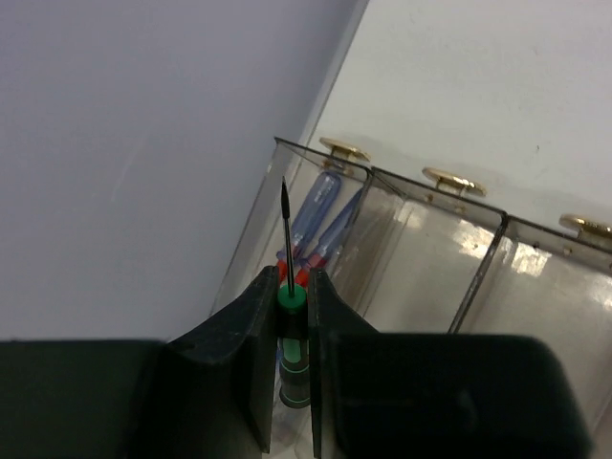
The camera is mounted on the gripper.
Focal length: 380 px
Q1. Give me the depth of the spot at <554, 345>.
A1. Approx. 0.208 m.

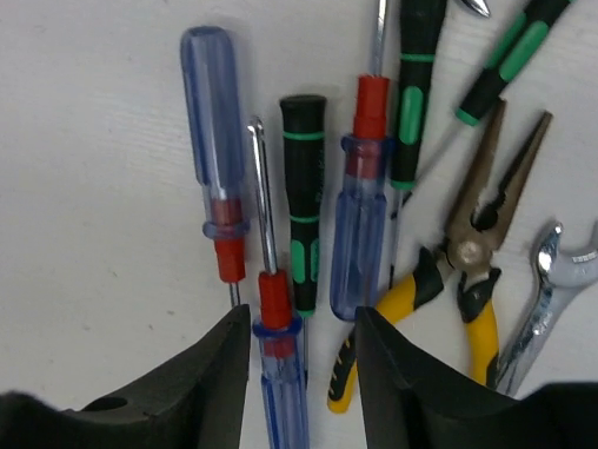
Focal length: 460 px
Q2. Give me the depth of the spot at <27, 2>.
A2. Approx. 0.186 m.

